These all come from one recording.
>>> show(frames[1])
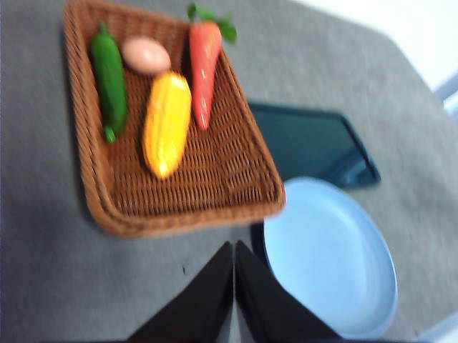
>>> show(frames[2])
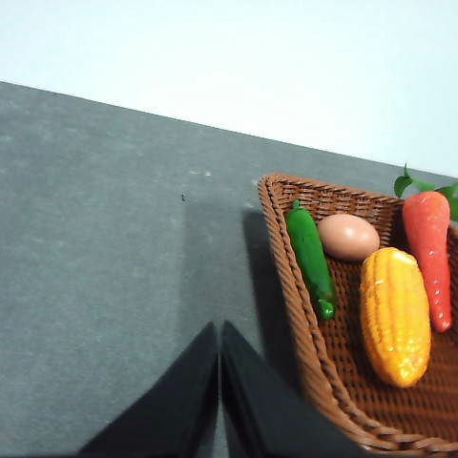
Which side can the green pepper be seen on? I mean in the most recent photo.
Right
